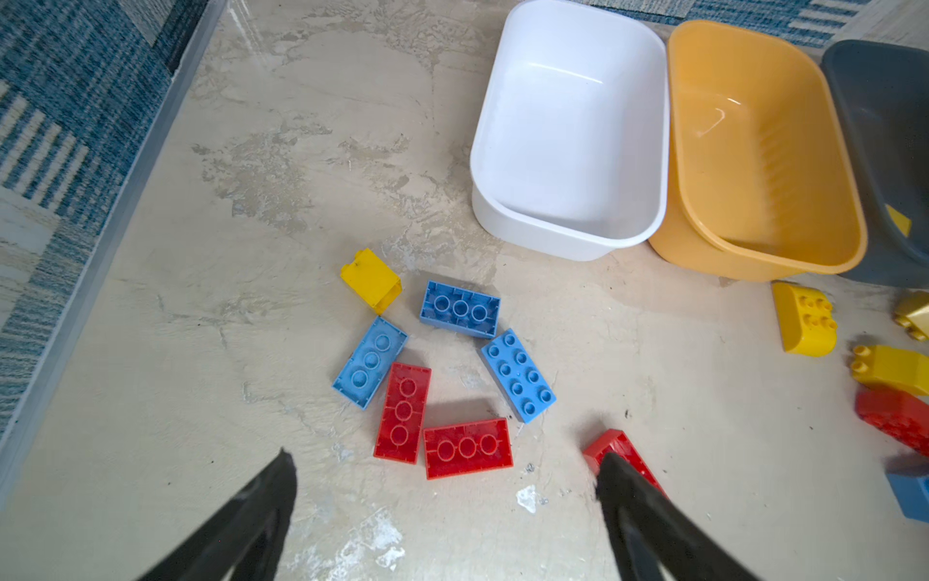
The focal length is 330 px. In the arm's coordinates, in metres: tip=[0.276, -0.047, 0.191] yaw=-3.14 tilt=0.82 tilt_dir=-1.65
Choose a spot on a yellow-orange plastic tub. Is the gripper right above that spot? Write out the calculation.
Yellow-orange plastic tub: at (762, 219)
Going straight down, the gripper lands at: (425, 432)
Offset right in the image ~ 0.347 m
Offset up in the image ~ 0.186 m
Image right, in the arm's axes = (cos(yaw), sin(yaw)) = (cos(-3.14), sin(-3.14)) = (-1.000, -0.002)
Image up, in the arm's axes = (-sin(yaw), cos(yaw)) = (0.002, -1.000)
Move = offset right * image right + offset up * image up = 0.347 * (-1.000, -0.002) + 0.186 * (0.002, -1.000) = (-0.347, -0.187) m
Target = tip + move = (0.276, -0.047) + (-0.347, -0.187) = (-0.071, -0.234) m
Distance to move = sqrt((-0.347)**2 + (-0.187)**2) = 0.394 m
Lined up (within 0.02 m)? 0.394 >= 0.02, so no
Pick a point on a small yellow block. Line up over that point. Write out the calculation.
Small yellow block: at (369, 275)
Going straight down, the gripper lands at: (425, 432)
Offset right in the image ~ -0.049 m
Offset up in the image ~ 0.111 m
Image right, in the arm's axes = (cos(yaw), sin(yaw)) = (cos(-3.14), sin(-3.14)) = (-1.000, -0.002)
Image up, in the arm's axes = (-sin(yaw), cos(yaw)) = (0.002, -1.000)
Move = offset right * image right + offset up * image up = -0.049 * (-1.000, -0.002) + 0.111 * (0.002, -1.000) = (0.049, -0.111) m
Target = tip + move = (0.276, -0.047) + (0.049, -0.111) = (0.325, -0.158) m
Distance to move = sqrt(0.049**2 + (-0.111)**2) = 0.121 m
Lined up already (within 0.02 m)? 0.121 >= 0.02, so no
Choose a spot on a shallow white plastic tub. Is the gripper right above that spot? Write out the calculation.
Shallow white plastic tub: at (569, 150)
Going straight down, the gripper lands at: (425, 432)
Offset right in the image ~ 0.149 m
Offset up in the image ~ 0.259 m
Image right, in the arm's axes = (cos(yaw), sin(yaw)) = (cos(-3.14), sin(-3.14)) = (-1.000, -0.002)
Image up, in the arm's axes = (-sin(yaw), cos(yaw)) = (0.002, -1.000)
Move = offset right * image right + offset up * image up = 0.149 * (-1.000, -0.002) + 0.259 * (0.002, -1.000) = (-0.148, -0.259) m
Target = tip + move = (0.276, -0.047) + (-0.148, -0.259) = (0.128, -0.306) m
Distance to move = sqrt((-0.148)**2 + (-0.259)**2) = 0.298 m
Lined up (within 0.02 m)? 0.298 >= 0.02, so no
